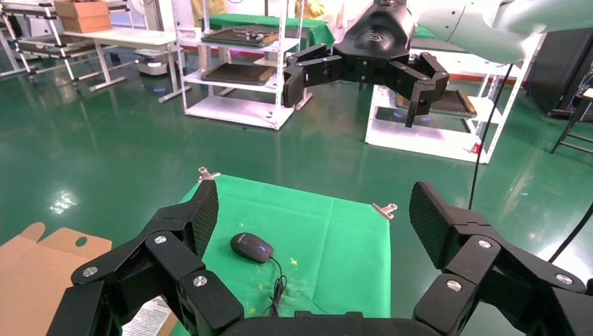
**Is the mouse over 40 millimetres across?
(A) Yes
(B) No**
A

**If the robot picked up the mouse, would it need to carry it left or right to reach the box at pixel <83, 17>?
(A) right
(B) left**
B

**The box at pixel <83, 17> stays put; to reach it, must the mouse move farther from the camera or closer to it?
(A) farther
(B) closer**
A

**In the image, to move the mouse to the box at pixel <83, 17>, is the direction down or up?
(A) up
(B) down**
A

